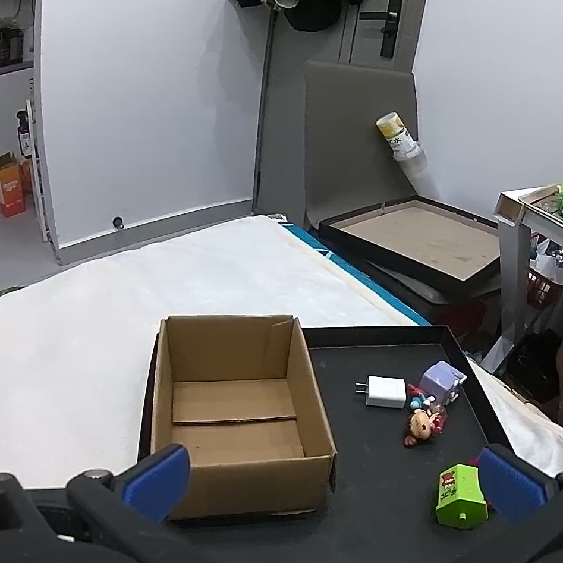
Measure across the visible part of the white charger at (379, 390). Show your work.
Actual size ≈ 6.4 cm
Edge pixels: (356, 388), (406, 394)
Size in the image = sqrt((406 - 356)^2 + (394 - 388)^2) = 50 px
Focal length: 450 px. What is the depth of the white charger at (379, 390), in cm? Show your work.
Depth = focal length * actual size / size in the image = 450 * 6.4 / 50 = 57.6 cm
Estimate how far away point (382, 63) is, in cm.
113.3
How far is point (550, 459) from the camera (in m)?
0.492
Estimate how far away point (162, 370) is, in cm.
41.2
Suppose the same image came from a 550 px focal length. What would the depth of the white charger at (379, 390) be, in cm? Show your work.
Depth = focal length * actual size / size in the image = 550 * 6.4 / 50 = 70.4 cm
